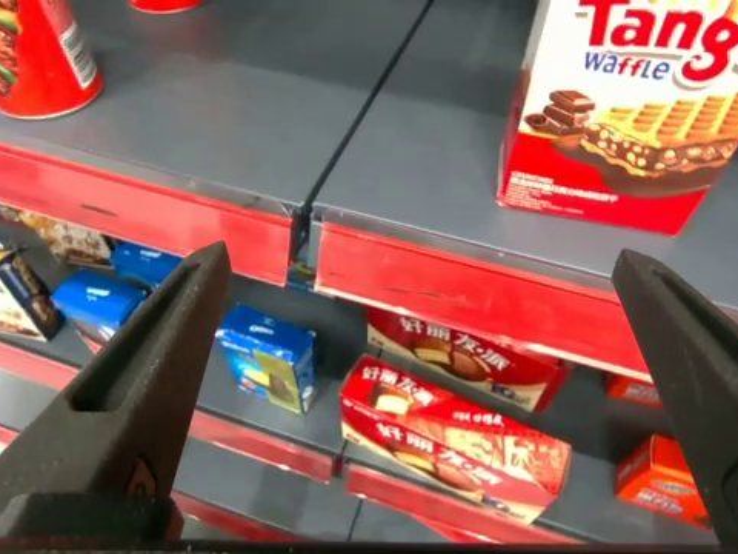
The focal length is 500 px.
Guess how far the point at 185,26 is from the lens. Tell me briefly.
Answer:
Approximately 419 mm.
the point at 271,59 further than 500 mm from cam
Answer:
No.
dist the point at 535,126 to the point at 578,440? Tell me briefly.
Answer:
Around 497 mm, point to point.
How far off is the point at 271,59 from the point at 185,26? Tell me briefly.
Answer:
I'd say 92 mm.
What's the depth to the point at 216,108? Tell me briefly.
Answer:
348 mm, roughly.
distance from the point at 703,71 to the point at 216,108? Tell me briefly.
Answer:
About 285 mm.
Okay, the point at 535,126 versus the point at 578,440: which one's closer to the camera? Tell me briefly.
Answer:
Going with the point at 535,126.
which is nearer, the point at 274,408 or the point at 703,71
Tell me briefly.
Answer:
The point at 703,71 is nearer.
